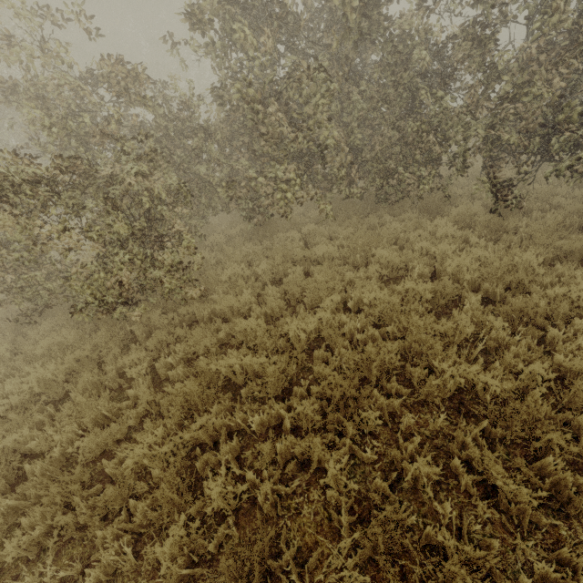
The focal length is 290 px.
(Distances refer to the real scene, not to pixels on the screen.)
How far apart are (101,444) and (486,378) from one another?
5.45m

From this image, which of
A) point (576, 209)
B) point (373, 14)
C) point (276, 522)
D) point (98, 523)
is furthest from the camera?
point (576, 209)

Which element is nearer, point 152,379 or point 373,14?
point 152,379

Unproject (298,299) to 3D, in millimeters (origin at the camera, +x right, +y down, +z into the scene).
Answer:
(155, 175, 6594)

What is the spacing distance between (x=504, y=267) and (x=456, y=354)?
207 cm

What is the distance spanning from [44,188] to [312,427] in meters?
4.94

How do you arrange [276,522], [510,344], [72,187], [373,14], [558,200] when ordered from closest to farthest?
[276,522] → [510,344] → [72,187] → [373,14] → [558,200]

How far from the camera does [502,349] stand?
4.61 meters

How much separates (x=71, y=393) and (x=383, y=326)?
5.60m

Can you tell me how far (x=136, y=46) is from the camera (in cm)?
2303

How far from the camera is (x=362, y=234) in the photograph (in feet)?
25.0

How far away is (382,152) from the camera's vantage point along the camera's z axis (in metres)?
8.59

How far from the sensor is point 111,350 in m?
5.89

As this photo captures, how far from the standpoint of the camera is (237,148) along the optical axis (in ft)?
24.6

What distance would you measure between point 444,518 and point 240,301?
4.53 metres

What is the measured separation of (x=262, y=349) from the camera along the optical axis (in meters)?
5.25

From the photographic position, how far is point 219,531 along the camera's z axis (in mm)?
3184

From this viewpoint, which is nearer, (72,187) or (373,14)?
(72,187)

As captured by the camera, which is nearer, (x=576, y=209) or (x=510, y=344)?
(x=510, y=344)

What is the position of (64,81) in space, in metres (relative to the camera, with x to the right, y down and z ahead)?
(-3.84, -3.55, 4.93)

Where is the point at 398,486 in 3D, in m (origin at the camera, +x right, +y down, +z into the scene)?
(1.25, 2.28, 3.40)

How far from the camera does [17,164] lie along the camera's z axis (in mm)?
4605

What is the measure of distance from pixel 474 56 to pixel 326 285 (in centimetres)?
575
